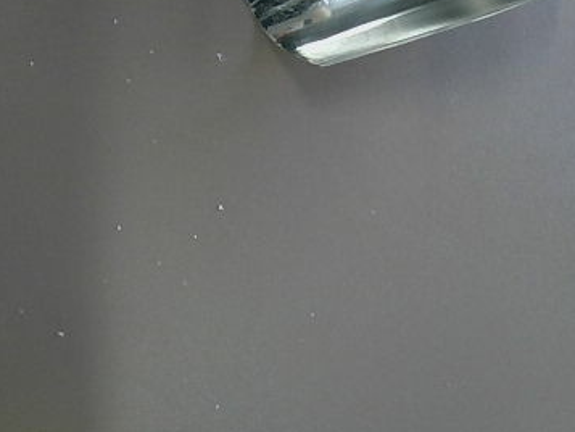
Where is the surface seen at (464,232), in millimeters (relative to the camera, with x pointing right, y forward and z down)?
(77, 325, 7)

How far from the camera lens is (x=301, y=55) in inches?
11.71

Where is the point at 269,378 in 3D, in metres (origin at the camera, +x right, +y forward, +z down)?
(-0.008, 0.330, 0.070)

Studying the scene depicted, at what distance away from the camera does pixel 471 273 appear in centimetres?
32.8

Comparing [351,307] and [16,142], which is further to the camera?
[351,307]

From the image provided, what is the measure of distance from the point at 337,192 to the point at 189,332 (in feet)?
0.28

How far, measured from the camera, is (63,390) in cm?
32.4

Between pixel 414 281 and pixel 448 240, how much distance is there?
0.075 feet

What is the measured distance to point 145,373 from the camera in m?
0.33

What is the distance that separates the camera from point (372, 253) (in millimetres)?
323

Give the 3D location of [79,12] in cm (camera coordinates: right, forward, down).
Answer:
(-8.4, 29.7, -8.2)

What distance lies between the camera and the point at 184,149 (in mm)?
310

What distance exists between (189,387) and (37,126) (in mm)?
127

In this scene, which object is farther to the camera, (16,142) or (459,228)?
(459,228)

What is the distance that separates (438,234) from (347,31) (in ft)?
0.32

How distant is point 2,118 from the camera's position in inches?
11.89

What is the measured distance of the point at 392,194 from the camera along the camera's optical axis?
32.0cm

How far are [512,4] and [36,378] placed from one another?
0.25 m

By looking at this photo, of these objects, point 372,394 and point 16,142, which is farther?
point 372,394

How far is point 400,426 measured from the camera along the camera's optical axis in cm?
33.9

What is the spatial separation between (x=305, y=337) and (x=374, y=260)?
0.148 feet
